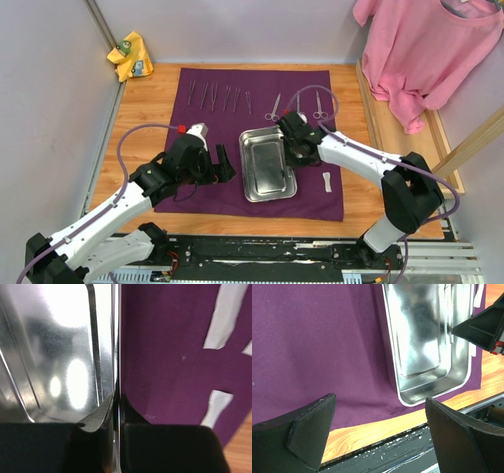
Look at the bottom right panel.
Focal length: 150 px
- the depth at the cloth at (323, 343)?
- 233 millimeters.
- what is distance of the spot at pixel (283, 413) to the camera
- 219 millimeters.
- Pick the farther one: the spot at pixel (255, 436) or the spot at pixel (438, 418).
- The spot at pixel (438, 418).
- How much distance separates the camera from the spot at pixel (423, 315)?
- 276 millimeters.
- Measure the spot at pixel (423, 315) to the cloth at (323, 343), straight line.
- 181 millimeters.
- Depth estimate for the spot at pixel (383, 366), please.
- 285 millimeters.
